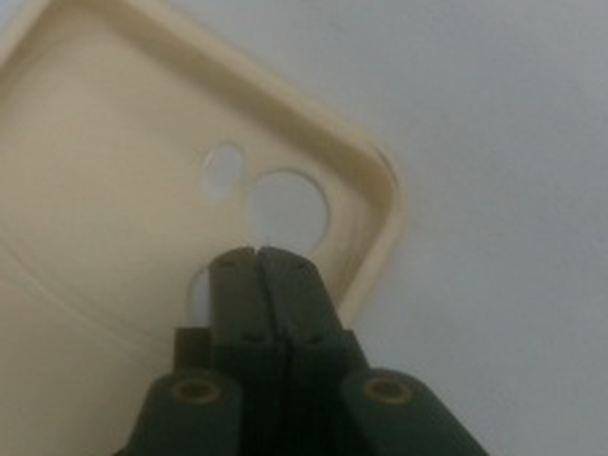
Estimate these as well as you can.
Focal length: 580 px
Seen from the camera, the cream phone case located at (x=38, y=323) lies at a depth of 4.2 inches.
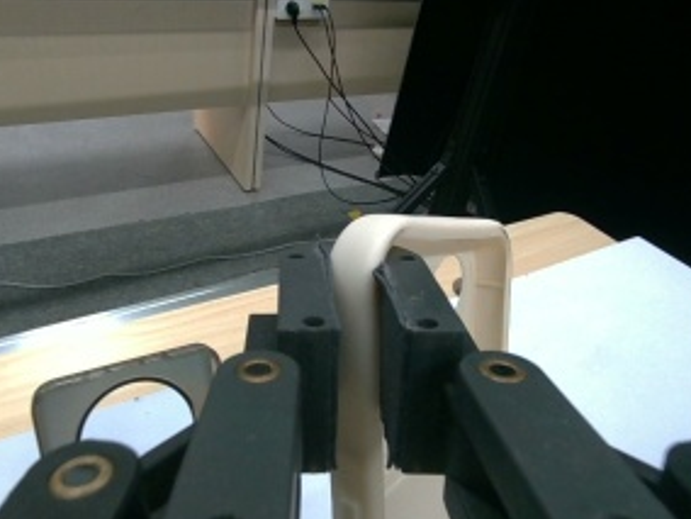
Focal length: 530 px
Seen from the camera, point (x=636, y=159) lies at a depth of 47.0 inches.
